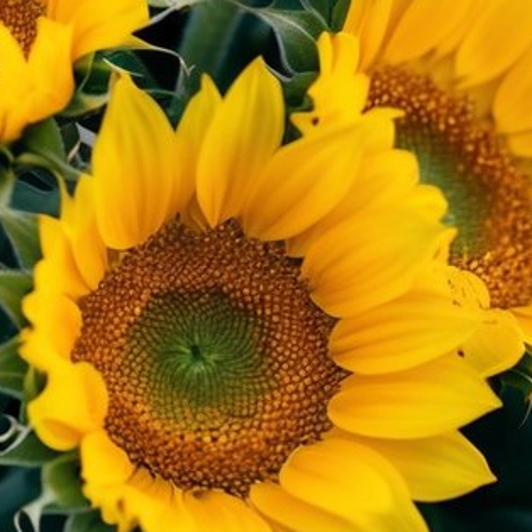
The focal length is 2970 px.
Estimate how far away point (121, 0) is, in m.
0.498
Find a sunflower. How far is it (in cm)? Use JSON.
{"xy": [254, 343], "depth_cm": 52.6}
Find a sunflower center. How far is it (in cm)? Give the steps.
Location: (209, 358)
Endpoints: (153, 238), (268, 478)
Span in the image = √((268 − 153)² + (478 − 238)²) = 266 px
Physical span ≈ 4.7 cm
Depth = focal length × physical span ÷ span in the image = 2970 × 4.7 ÷ 266 = 52.5 cm
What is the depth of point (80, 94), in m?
0.500
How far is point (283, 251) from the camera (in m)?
0.524
